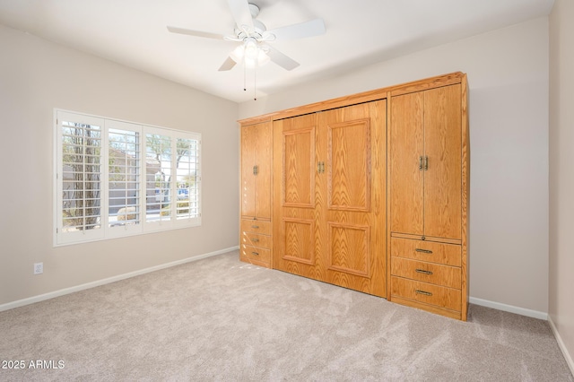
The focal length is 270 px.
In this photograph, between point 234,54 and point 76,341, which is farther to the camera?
point 234,54

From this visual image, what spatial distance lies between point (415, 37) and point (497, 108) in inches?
42.2

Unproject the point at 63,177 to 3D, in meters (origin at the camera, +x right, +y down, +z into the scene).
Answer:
(-2.44, -0.15, 2.92)

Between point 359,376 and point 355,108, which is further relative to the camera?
point 355,108

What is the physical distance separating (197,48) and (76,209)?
7.42 ft

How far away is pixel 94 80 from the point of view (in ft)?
10.4

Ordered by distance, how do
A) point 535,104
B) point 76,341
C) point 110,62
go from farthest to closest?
point 110,62 > point 535,104 > point 76,341

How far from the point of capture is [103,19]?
2.46m

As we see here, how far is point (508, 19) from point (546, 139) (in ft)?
3.78

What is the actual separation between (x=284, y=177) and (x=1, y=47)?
10.3 feet

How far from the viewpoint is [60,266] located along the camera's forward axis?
9.61 feet

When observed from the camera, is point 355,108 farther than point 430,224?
Yes

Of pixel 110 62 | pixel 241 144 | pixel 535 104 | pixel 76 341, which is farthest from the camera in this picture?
pixel 241 144

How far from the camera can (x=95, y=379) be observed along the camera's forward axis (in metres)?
1.65

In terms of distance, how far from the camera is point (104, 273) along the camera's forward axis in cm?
327

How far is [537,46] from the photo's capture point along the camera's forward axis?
246 centimetres

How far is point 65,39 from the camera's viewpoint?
9.30ft

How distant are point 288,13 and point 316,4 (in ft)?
0.87

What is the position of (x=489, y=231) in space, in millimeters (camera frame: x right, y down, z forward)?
(2001, 404, 2652)

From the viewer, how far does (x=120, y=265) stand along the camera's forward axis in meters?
3.42

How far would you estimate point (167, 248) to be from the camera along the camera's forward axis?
3914 mm

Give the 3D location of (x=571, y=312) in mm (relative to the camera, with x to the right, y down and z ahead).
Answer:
(1885, 805, 1774)

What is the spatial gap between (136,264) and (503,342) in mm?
3966
